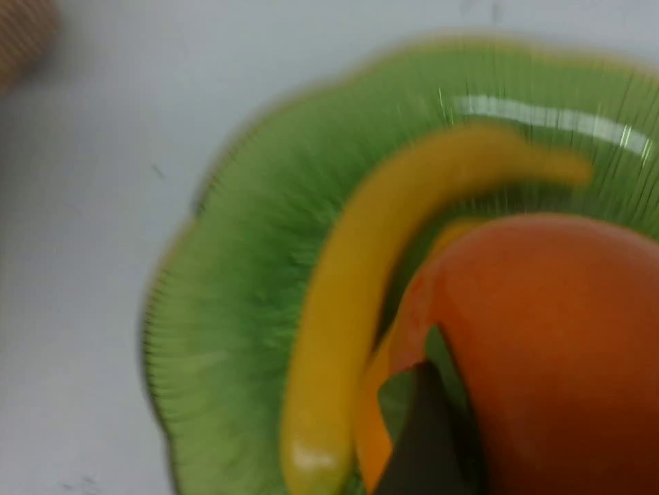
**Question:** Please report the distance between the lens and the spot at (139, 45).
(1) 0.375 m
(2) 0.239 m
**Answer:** 1

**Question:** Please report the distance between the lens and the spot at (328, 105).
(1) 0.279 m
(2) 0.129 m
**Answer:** 1

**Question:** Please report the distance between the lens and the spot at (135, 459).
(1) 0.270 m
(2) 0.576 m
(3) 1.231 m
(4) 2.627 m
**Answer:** 1

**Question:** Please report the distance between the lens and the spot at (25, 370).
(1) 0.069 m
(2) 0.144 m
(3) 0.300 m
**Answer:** 3

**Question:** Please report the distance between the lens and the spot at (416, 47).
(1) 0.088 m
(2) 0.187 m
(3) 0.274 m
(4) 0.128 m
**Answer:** 3

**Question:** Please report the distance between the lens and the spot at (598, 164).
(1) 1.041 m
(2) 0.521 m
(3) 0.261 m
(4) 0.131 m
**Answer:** 3

